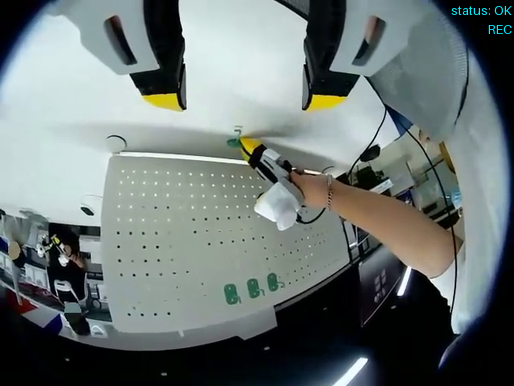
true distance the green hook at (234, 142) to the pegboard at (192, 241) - 22.4 cm.
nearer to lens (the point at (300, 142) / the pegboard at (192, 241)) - The pegboard at (192, 241).
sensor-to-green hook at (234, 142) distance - 36.4 cm.
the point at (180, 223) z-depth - 31.1 cm.
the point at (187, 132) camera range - 31.0 cm.
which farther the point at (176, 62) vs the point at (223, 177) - The point at (223, 177).
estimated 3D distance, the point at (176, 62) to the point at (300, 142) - 40.0 cm.
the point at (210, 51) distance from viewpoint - 16.9 cm.
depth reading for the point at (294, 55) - 18.8 cm.
